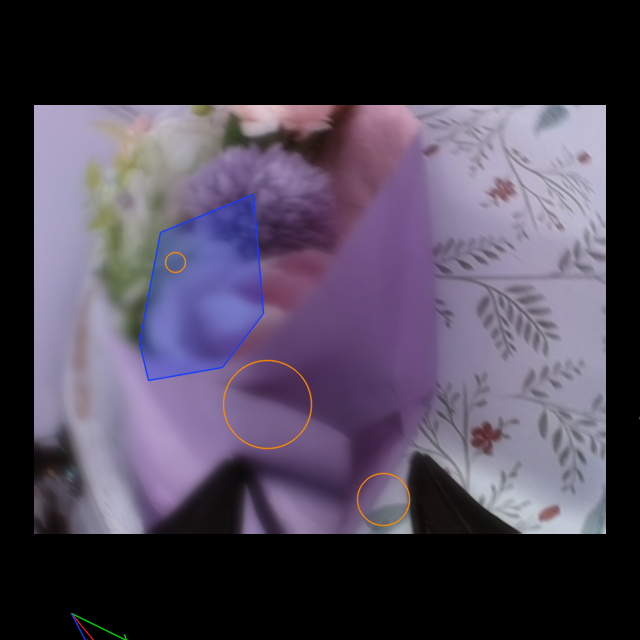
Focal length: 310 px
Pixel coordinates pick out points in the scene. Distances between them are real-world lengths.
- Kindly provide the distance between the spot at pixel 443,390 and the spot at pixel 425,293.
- about 1.7 inches
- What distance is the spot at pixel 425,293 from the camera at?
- about 4.9 inches
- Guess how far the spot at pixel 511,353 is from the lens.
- about 4.3 inches
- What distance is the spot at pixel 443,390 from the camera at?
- about 4.8 inches
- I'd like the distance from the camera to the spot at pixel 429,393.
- about 4.8 inches
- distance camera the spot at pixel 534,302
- about 4.2 inches
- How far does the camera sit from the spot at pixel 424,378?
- about 4.7 inches
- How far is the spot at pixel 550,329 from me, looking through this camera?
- about 4.0 inches
